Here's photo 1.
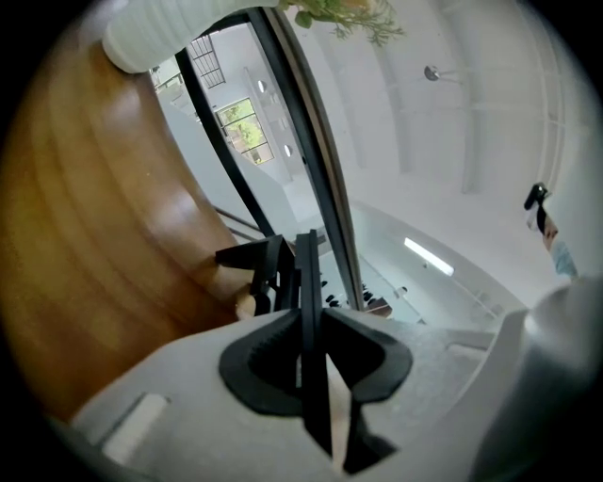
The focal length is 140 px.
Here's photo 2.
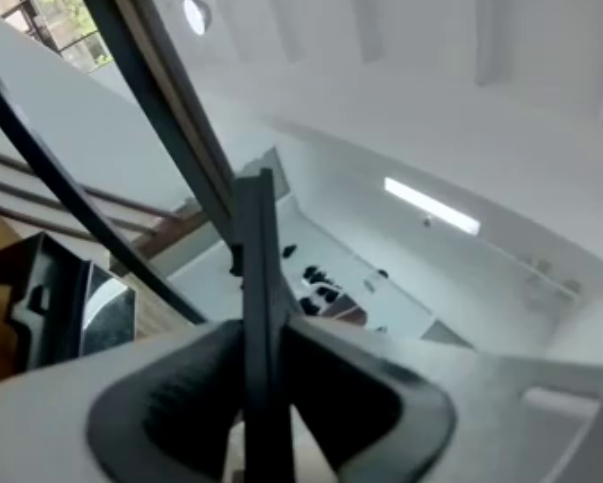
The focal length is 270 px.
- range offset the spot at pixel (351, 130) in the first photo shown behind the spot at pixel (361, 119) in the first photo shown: 1.9 ft
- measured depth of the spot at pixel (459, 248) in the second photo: 12.8 ft
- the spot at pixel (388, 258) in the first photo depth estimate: 12.6 ft
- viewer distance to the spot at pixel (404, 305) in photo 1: 10.2 ft
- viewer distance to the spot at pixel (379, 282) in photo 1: 12.3 ft
